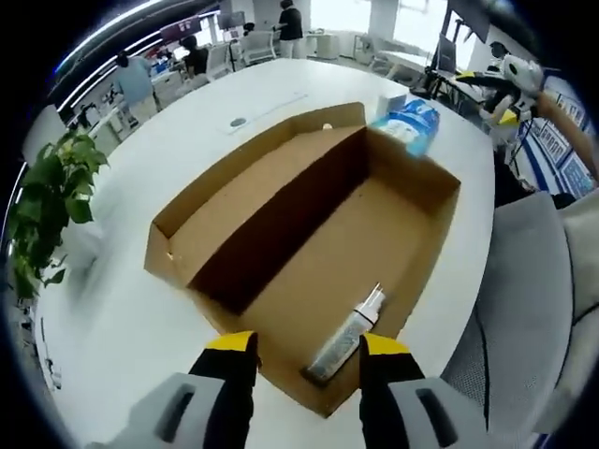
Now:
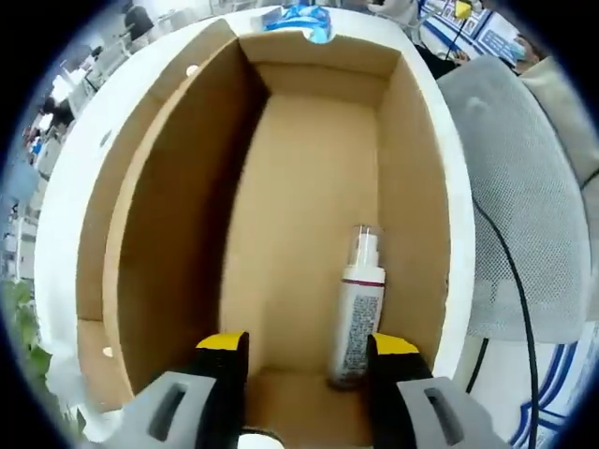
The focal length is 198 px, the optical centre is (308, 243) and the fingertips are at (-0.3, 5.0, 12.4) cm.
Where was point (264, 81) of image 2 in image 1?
[369, 163]
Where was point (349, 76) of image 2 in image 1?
[422, 186]
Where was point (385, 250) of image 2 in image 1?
[385, 306]
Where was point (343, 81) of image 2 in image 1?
[417, 189]
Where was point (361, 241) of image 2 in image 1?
[374, 293]
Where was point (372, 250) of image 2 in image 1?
[378, 301]
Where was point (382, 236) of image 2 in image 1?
[389, 298]
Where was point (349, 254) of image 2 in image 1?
[363, 297]
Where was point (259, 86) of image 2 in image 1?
[365, 164]
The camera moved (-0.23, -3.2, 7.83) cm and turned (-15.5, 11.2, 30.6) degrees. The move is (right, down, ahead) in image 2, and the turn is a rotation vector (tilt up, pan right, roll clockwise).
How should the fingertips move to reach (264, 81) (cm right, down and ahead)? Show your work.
Match in image 1: (369, 163)
Lens distortion: too large to triangulate
Depth: about 15.6 cm
Right of the camera: about -4.8 cm
Down from the camera: about -17.6 cm
Offset = (right, down, depth) - fingertips = (-4.8, -17.6, 15.6) - (-0.3, 5.0, 12.4) = (-4.5, -22.6, 3.2) cm
Between the fingers? no
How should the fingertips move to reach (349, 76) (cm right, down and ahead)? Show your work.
Match in image 1: (422, 186)
Lens distortion: too large to triangulate
Depth: about 14.2 cm
Right of the camera: about 4.1 cm
Down from the camera: about -16.9 cm
Offset = (right, down, depth) - fingertips = (4.1, -16.9, 14.2) - (-0.3, 5.0, 12.4) = (4.4, -21.9, 1.8) cm
Between the fingers? no
